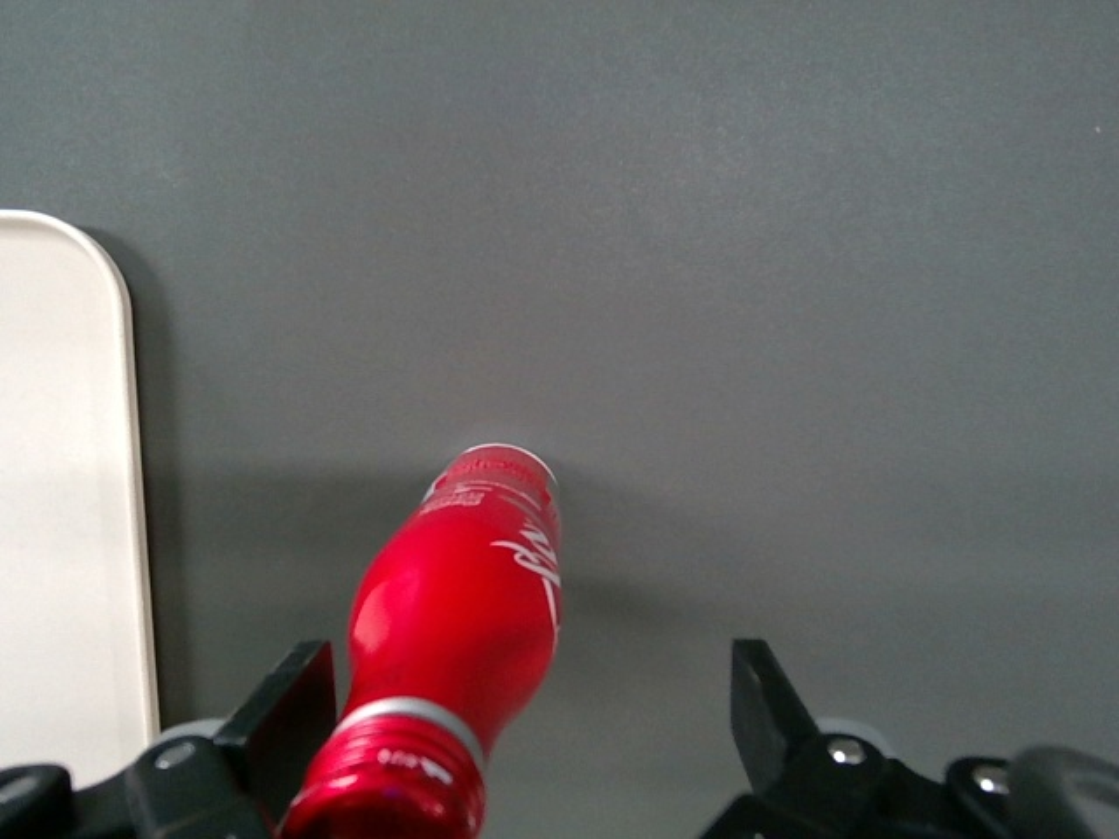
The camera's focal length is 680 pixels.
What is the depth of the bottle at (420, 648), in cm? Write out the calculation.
True span ≈ 4.1 cm
Edges: (350, 626), (537, 686)
Span in pixels = √((537 - 350)² + (686 - 626)²) = 196 px
Depth = focal length × true span / span in pixels = 680 × 4.1 / 196 = 14.2 cm
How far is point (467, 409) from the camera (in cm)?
26.8
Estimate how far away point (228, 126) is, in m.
0.250
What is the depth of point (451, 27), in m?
0.247
